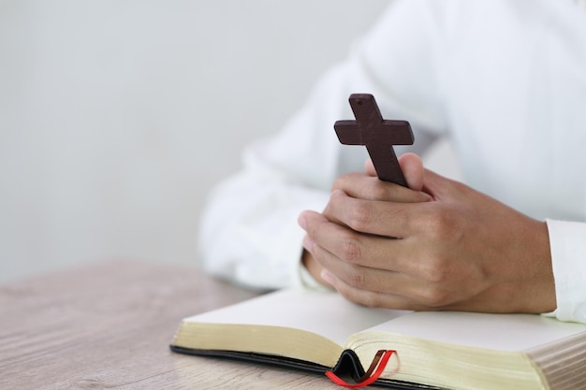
what depth is the red ribbon bookmark at
=> 0.730 m
The dark brown cross near (375, 136) and the red ribbon bookmark near (369, 373): distance?
=> 0.149 m
The dark brown cross near (375, 136) is how far from the camera?
=> 0.741 m
Quick one: the surface at (430, 179) nearer the lens than the surface at (441, 53)? Write 1 for yes and 0 for no.
=> 1
The surface at (459, 195) — depth?
=> 0.807 m
What's the length of the vector from the surface at (459, 195) to the surface at (505, 82)?
=> 0.263 m
